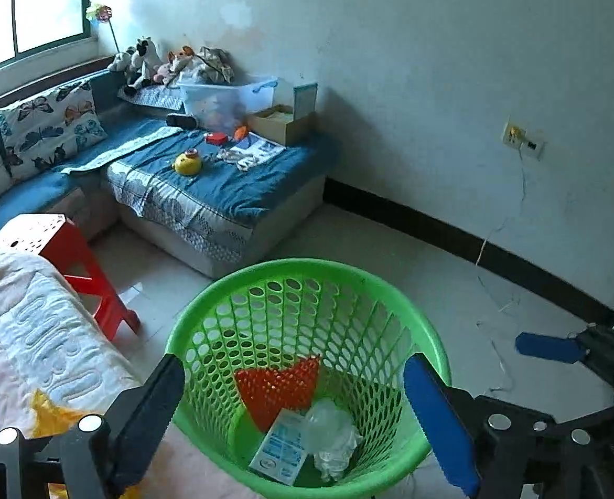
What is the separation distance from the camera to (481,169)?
1181 millimetres

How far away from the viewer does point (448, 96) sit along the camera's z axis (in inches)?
43.29

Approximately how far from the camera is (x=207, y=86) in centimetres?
128.0

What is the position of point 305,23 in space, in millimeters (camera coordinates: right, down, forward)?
(6, -1021, 1197)

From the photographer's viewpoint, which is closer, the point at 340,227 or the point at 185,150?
the point at 185,150

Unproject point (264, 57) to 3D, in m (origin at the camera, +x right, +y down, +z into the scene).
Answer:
(-0.200, -0.951, 1.388)

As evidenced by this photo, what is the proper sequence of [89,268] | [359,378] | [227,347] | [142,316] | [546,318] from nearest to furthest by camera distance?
1. [227,347]
2. [359,378]
3. [89,268]
4. [142,316]
5. [546,318]

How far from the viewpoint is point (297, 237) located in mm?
1402

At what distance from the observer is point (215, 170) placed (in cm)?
112.8

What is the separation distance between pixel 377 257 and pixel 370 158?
1.495ft

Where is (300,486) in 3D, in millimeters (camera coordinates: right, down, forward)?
(-5, 308, 340)

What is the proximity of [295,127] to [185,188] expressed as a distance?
56.0 centimetres

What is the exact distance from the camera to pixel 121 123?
1.61 m

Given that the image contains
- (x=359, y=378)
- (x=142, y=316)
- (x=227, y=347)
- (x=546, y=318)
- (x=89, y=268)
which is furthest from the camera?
(x=546, y=318)

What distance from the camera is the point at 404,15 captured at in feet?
3.27

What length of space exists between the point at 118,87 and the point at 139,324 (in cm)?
156.7

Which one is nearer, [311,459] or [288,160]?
[311,459]

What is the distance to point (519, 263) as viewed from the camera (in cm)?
125.2

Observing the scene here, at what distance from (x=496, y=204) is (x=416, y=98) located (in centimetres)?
55.9

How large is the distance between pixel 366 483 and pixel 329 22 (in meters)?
1.51

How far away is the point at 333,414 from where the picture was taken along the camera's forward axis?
0.42m

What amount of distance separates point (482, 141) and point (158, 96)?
1657 mm

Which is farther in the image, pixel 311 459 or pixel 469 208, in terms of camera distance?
pixel 469 208
